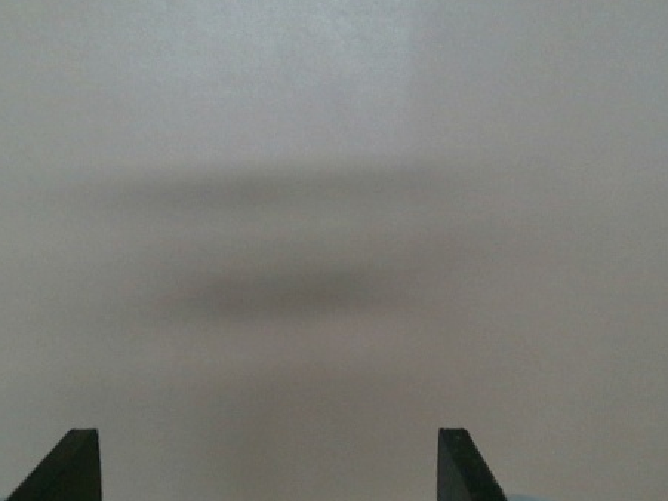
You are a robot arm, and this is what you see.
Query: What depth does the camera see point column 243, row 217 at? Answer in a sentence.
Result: I'd estimate 19.3 inches.
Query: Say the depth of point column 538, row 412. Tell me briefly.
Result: Depth: 22.1 inches.
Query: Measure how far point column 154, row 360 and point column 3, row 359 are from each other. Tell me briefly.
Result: Estimated: 5.4 inches.
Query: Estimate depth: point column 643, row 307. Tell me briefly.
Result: 21.2 inches.
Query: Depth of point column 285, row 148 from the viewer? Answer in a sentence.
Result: That's 18.8 inches.
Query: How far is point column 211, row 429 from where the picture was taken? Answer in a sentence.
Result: I'd say 21.4 inches.
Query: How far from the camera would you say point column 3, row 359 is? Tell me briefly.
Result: Depth: 20.1 inches.
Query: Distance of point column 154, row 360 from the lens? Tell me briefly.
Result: About 20.5 inches from the camera.
